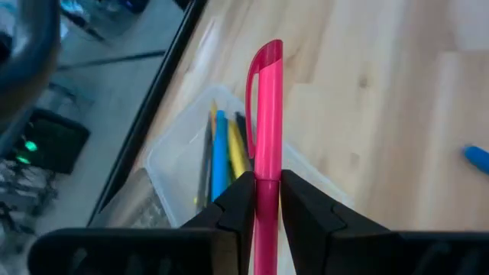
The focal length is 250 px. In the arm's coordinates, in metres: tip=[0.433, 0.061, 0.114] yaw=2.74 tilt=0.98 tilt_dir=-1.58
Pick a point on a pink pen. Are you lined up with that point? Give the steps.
Pink pen: pixel (264, 121)
Where the gripper would land, going straight down: (269, 183)
Error right in the image ≈ 0.009 m, ignoring height (the point only appears left of the landing spot because of the viewpoint)
Error up in the image ≈ 0.018 m
Image right, in the arm's axes = (cos(yaw), sin(yaw)) = (cos(2.74), sin(2.74)) = (-0.920, 0.391)
Image up, in the arm's axes = (-sin(yaw), cos(yaw)) = (-0.391, -0.920)
Move = error right · image right + error up · image up = 0.009 · (-0.920, 0.391) + 0.018 · (-0.391, -0.920) = (-0.015, -0.013) m
New position = tip + move = (0.433, 0.061) + (-0.015, -0.013) = (0.418, 0.048) m
Distance to move = √((-0.015)² + (-0.013)²) = 0.01985 m
Lined up (within 0.02 m)? 0.01985 < 0.02, so yes
